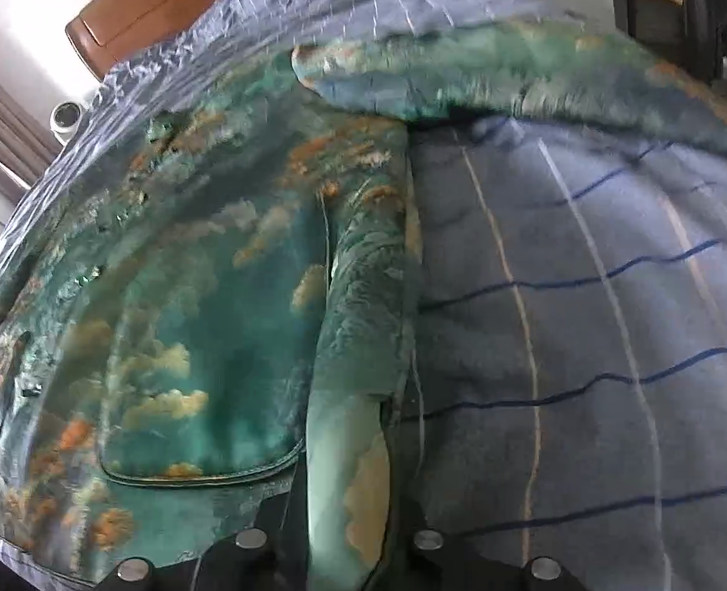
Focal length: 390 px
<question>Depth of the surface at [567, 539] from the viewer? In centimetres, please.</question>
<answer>About 9.1 cm</answer>
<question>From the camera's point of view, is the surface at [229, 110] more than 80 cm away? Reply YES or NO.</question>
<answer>NO</answer>
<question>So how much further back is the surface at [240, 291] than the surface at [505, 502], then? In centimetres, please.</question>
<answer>About 6.6 cm</answer>
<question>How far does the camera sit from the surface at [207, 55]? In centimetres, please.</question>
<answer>About 94.4 cm</answer>
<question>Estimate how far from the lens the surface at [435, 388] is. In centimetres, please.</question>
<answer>About 13.8 cm</answer>
